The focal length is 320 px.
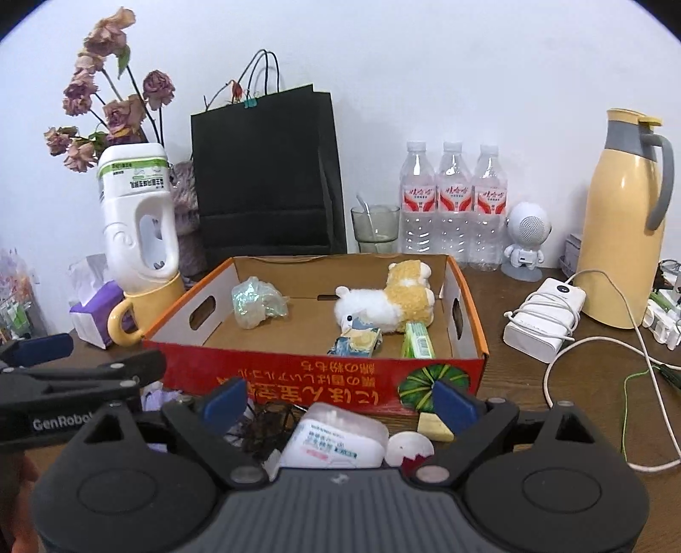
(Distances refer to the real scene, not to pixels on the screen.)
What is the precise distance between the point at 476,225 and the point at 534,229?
4.12 inches

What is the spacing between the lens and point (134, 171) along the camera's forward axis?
0.344 metres

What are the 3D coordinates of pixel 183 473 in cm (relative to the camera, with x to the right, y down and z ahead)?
(-3.2, 3.3, 5.1)

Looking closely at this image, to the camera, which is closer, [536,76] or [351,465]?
[351,465]

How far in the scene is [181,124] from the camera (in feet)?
1.817

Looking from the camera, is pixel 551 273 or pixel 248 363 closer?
pixel 248 363

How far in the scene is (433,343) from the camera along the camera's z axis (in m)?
0.356

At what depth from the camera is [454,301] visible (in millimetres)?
361

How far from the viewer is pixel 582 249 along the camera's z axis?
1.230 ft

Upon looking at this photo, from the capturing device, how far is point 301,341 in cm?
38.2

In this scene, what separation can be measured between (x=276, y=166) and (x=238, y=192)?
0.288 feet

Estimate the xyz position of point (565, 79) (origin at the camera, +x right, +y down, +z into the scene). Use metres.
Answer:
(0.404, -0.412, 0.348)

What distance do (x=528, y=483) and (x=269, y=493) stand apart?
50mm

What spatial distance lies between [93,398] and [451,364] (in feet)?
0.741

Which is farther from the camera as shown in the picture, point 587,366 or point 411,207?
point 411,207

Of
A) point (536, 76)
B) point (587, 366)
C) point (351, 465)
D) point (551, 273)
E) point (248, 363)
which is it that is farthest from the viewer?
point (551, 273)

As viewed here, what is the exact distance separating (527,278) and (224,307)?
504mm

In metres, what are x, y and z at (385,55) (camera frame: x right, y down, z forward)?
(0.077, -0.440, 0.420)

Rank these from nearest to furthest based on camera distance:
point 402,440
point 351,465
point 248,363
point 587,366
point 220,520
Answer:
point 220,520
point 351,465
point 402,440
point 248,363
point 587,366

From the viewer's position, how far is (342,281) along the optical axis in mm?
460

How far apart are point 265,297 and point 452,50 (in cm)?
51.8

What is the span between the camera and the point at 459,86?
0.422 metres

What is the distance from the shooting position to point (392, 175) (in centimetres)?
53.5
